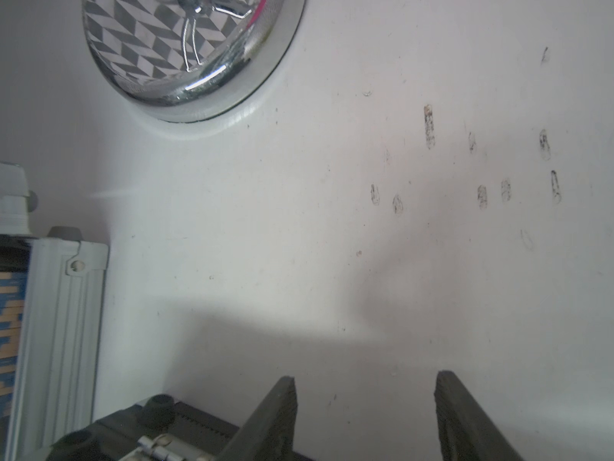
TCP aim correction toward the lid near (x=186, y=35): 10 centimetres left, 12 centimetres up.
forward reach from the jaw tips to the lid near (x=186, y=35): 14 centimetres.
